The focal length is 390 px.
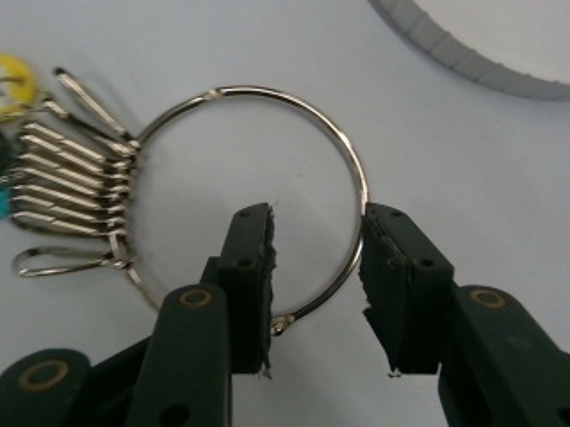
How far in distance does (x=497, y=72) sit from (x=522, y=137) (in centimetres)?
2.8

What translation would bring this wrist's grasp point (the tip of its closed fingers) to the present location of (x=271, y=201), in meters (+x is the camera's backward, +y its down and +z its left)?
(-0.026, -0.011, 0.013)

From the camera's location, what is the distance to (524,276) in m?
0.144

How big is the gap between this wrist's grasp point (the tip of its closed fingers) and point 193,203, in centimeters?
4.9

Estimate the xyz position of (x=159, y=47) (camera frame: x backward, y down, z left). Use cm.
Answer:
(-13.5, -5.8, 4.4)

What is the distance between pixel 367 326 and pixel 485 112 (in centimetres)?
8.9

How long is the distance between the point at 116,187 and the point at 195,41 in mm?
58

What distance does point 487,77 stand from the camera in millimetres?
136

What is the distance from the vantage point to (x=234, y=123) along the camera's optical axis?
137 millimetres

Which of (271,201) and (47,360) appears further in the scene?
(271,201)

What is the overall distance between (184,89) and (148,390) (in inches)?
4.32

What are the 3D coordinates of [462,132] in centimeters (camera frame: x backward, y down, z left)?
(-14.1, -3.0, -6.5)

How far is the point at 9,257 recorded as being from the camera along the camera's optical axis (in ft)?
0.440

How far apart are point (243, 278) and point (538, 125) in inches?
5.16

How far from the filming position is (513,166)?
0.142 metres

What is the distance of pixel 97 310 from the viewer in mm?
136

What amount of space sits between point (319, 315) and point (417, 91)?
89 mm

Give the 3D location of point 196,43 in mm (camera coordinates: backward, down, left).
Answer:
(-136, -60, 31)

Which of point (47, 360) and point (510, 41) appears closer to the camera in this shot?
point (47, 360)

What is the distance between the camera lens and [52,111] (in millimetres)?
129

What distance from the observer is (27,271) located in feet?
0.439

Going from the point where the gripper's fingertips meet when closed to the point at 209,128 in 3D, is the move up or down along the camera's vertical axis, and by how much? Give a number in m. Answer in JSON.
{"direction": "up", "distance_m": 0.036}

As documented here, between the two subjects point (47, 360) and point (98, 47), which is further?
point (98, 47)

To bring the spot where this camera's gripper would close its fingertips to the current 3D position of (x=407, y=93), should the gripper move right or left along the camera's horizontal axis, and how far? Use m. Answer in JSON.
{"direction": "right", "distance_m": 0.035}

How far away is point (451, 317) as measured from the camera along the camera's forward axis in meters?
0.071
